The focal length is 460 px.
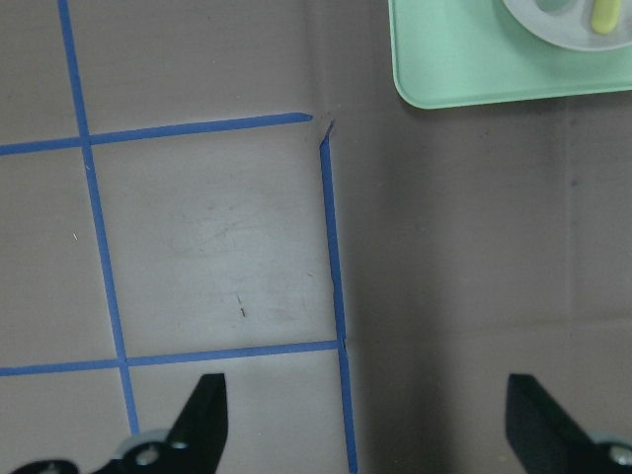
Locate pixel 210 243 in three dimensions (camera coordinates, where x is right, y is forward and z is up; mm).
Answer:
(-117, 478, -7)

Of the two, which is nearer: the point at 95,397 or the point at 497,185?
the point at 497,185

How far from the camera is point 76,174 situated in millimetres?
467

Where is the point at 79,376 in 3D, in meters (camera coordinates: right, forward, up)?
(-0.271, 0.509, -0.155)

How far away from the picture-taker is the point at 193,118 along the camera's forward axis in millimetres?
454

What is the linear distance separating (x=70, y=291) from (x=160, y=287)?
0.319ft

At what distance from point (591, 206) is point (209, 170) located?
0.39 m

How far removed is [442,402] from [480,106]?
0.32 metres

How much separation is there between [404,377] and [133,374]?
29.7cm

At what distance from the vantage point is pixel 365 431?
1.693 ft

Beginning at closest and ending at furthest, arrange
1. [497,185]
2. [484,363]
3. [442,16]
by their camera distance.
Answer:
[442,16] < [497,185] < [484,363]

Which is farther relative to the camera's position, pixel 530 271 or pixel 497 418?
pixel 497 418

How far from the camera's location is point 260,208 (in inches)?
18.51

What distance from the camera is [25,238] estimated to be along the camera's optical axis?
480 millimetres

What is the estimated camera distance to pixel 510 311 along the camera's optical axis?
0.49 metres

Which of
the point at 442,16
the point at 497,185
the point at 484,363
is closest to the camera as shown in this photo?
the point at 442,16

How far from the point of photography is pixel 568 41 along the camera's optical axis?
434mm

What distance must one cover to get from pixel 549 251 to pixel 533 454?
401mm

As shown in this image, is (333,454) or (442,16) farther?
(333,454)

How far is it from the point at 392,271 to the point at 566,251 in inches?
7.04

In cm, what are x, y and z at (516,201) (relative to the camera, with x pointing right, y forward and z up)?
(19.4, 46.5, 3.5)

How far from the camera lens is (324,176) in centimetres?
46.3

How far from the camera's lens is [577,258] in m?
0.47
